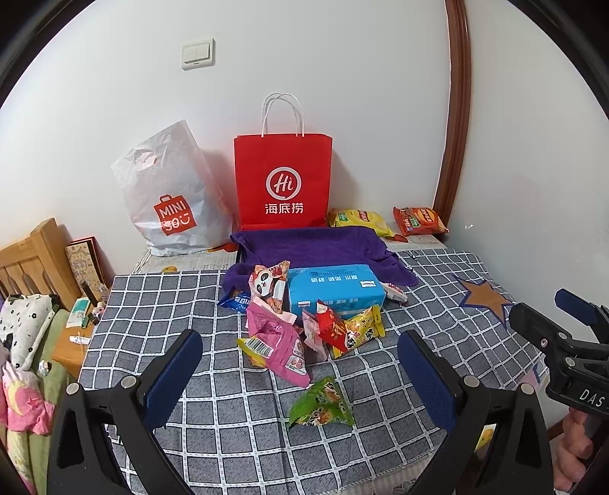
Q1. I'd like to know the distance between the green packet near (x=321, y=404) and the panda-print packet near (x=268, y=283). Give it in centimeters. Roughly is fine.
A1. 19

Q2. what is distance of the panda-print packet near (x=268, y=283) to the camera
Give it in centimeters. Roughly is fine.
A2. 35

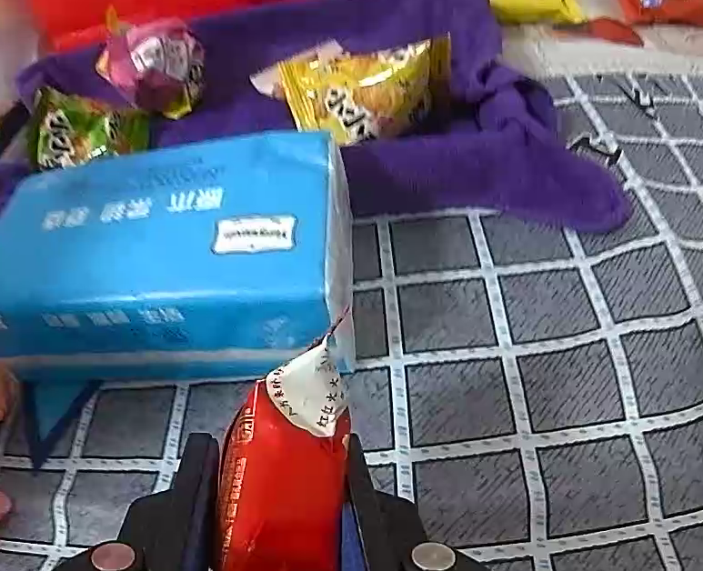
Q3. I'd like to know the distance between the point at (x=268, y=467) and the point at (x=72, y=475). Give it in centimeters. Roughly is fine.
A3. 14

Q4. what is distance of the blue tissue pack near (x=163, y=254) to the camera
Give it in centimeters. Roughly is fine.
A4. 18

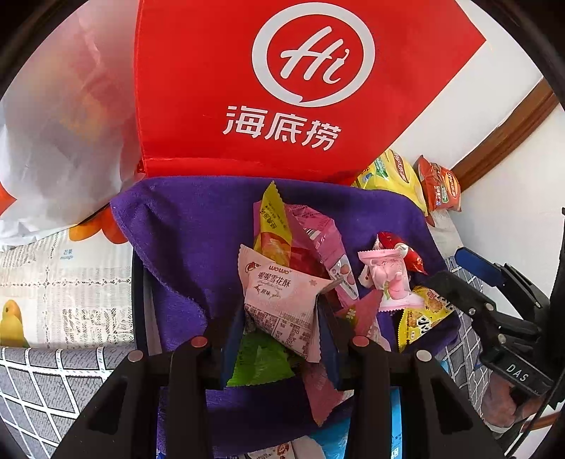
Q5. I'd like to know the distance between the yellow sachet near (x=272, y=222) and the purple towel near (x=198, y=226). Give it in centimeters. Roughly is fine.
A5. 7

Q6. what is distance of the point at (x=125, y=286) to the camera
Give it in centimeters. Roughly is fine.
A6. 14

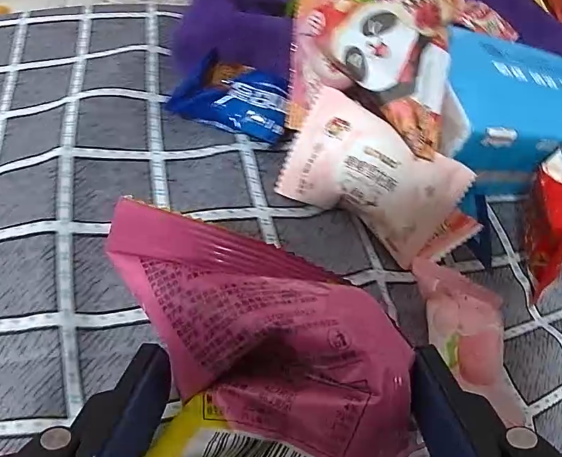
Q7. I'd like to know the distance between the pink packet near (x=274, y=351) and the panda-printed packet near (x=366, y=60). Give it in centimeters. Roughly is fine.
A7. 13

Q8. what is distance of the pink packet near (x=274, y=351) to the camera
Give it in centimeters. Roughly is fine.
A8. 10

